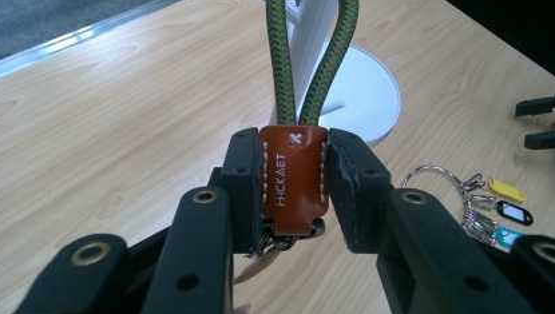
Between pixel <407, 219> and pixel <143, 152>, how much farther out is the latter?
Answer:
24 centimetres.
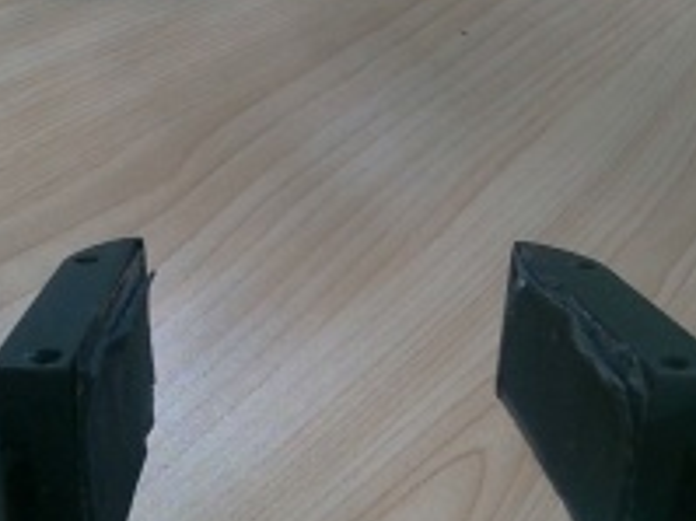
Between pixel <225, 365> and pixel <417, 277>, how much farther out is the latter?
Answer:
4 centimetres.
